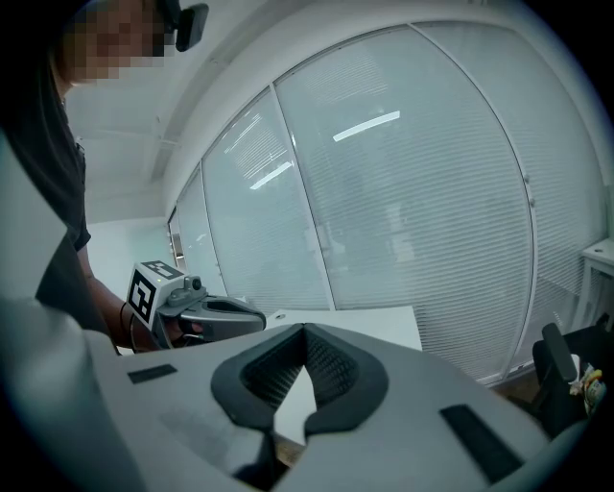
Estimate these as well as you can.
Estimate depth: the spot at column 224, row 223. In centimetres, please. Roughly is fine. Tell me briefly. Maybe 109 cm.
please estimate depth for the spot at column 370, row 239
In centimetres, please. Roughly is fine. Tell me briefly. Somewhere near 61 cm.
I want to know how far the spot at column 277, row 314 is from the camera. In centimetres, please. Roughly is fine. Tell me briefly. Depth: 81 cm.
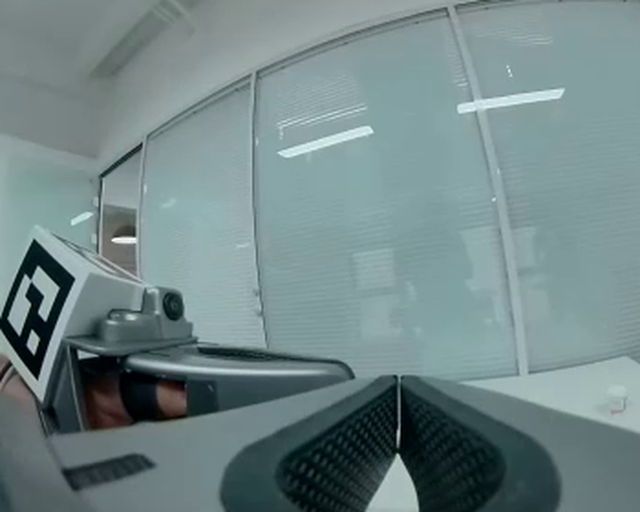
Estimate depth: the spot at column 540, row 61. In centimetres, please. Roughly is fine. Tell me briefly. Maybe 71 cm.
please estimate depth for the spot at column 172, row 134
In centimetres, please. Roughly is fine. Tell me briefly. Somewhere near 166 cm.
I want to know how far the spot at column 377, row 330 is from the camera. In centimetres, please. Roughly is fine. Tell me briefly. Depth: 100 cm.
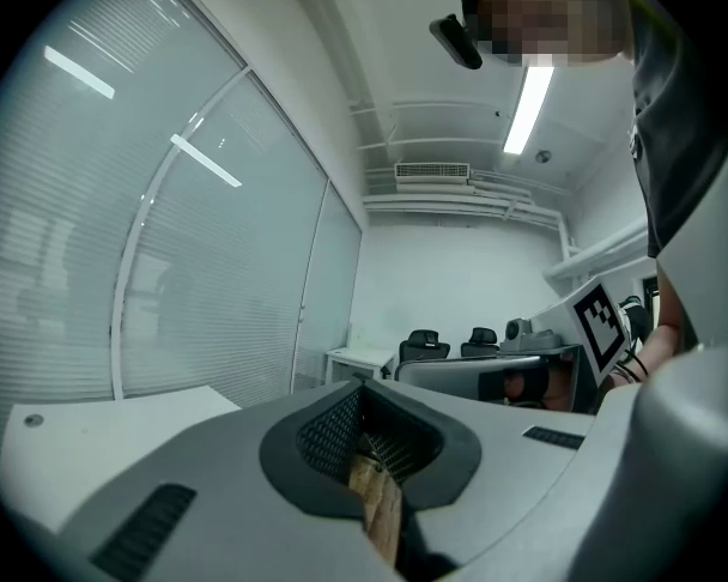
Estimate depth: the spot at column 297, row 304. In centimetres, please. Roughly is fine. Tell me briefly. Maybe 126 cm.
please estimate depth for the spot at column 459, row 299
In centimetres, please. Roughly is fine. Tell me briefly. Somewhere near 216 cm.
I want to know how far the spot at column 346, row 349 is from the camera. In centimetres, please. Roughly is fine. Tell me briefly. Depth: 201 cm.
